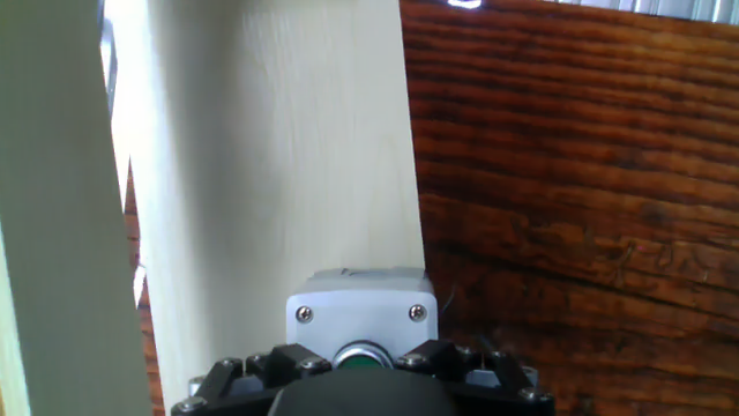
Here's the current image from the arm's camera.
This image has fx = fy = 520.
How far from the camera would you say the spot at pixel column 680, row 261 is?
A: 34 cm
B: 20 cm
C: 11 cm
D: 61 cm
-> A
